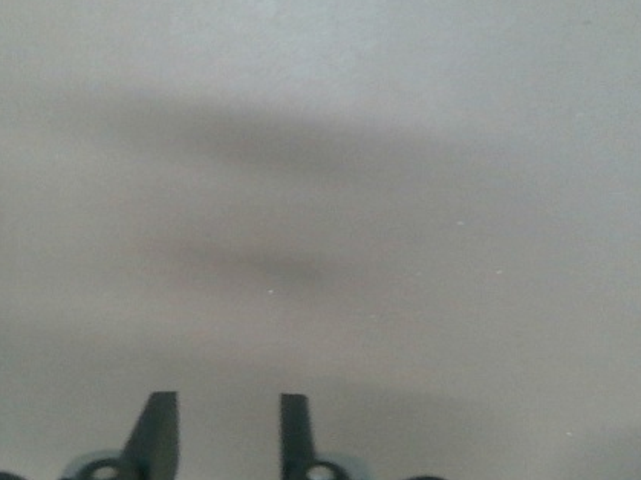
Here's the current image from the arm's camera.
1. distance from camera to the surface at [146, 197]?
16.5 inches.
2. Estimate depth: the surface at [213, 405].
18.6 inches.
3. Range to the surface at [612, 410]?
19.4 inches.
4. In this picture, how far from the camera is the surface at [481, 323]?
18.3 inches.
5. Is the surface at [501, 375] less than 8 inches out from the lens?
No.
6. If you measured straight from the surface at [612, 410] to the surface at [412, 424] with a ruler, what would you get?
6.2 inches.
7. How far is it from the surface at [455, 347] over to the surface at [146, 197]?
10.2 inches.
